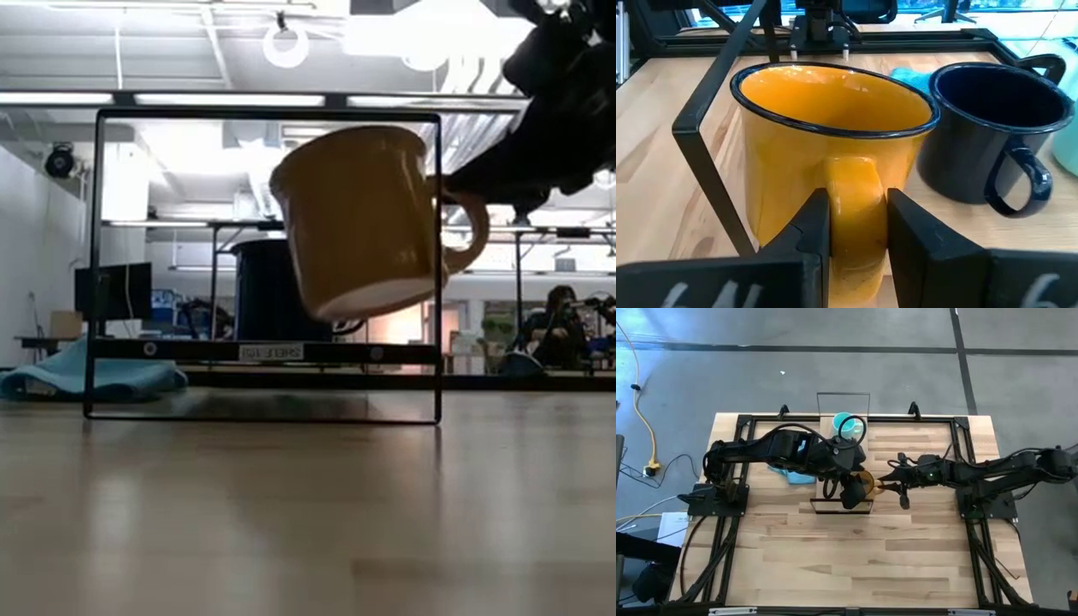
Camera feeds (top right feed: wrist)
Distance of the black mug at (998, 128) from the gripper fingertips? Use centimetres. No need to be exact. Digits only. 13
